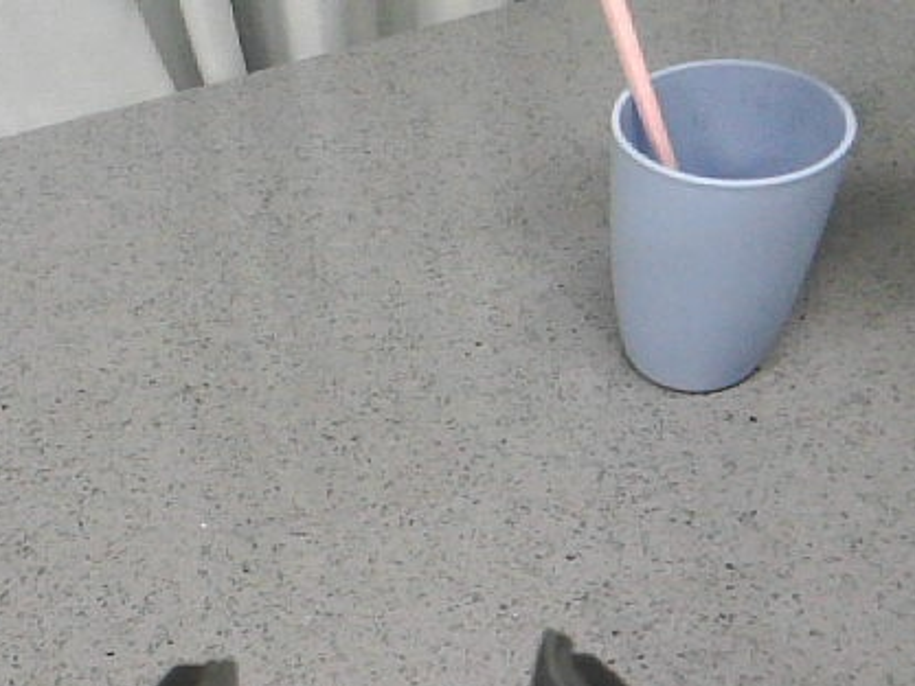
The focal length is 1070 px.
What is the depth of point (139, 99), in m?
0.624
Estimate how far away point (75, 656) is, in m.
0.375
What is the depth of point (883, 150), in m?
0.519
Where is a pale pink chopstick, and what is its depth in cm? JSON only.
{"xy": [650, 121], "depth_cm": 37.7}
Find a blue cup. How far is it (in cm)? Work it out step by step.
Position in the image: (714, 239)
Opposite edges: (649, 378), (754, 62)
Span in pixels = √((754 - 649)² + (378 - 62)²) = 333 px
Actual span ≈ 11.8 cm
Distance = focal length × actual span / span in pixels = 1070 × 11.8 / 333 = 37.9 cm
